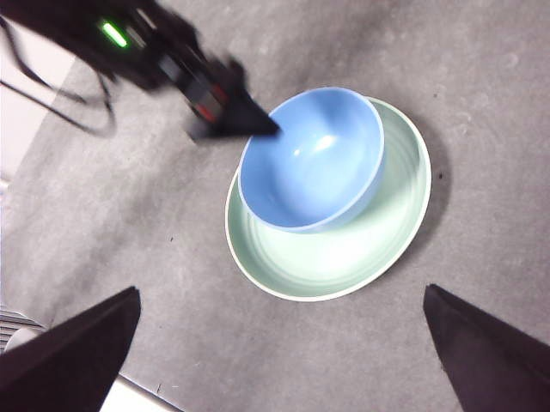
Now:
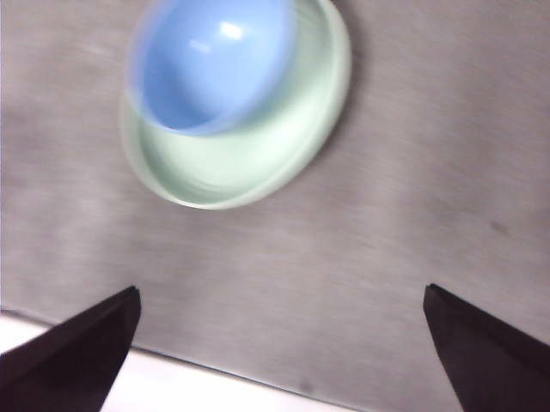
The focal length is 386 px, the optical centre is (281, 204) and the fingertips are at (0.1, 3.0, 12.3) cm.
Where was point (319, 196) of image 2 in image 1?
[394, 306]
